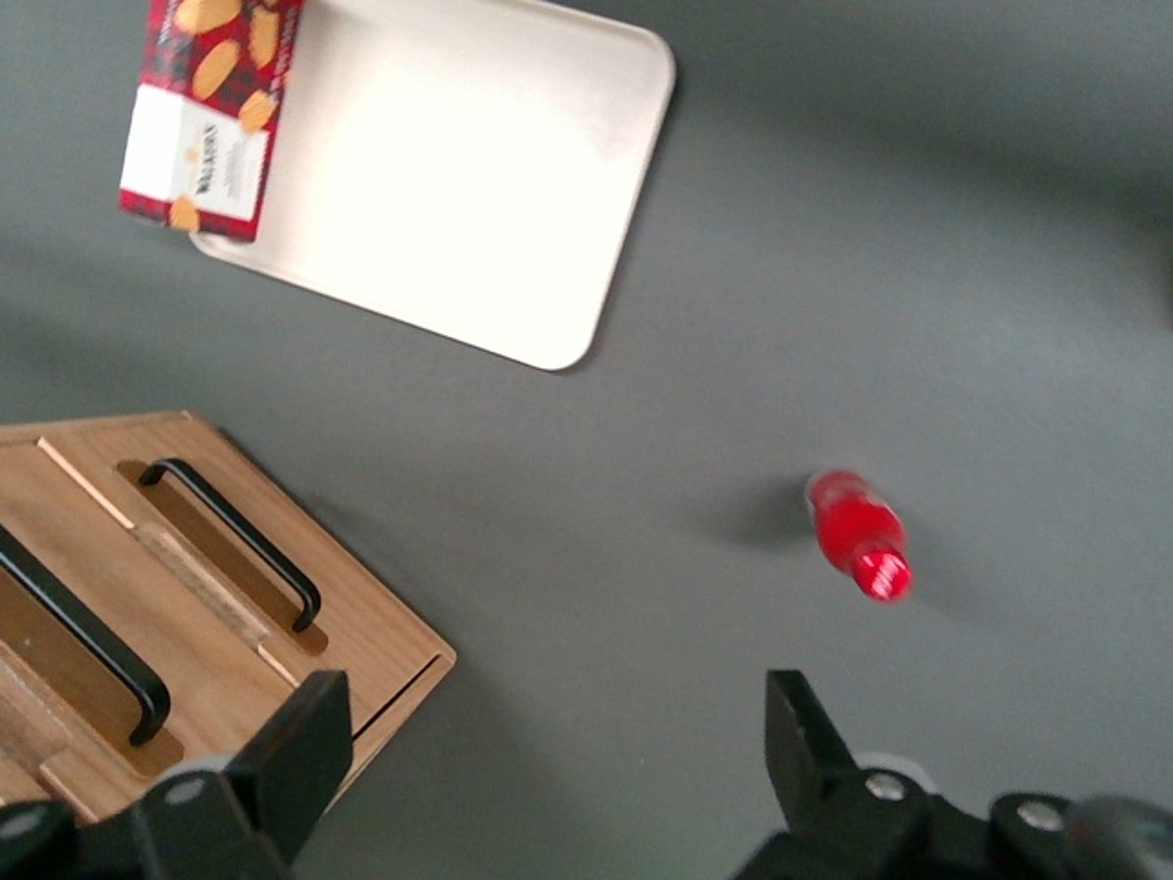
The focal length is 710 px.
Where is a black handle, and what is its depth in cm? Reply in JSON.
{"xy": [59, 600], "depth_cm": 37.1}
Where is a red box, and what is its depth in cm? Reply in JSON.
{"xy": [213, 81], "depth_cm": 52.4}
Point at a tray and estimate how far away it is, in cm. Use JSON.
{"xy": [466, 142], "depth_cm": 57.1}
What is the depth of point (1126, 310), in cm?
50.2
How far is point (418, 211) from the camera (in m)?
0.587
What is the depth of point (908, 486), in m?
0.548
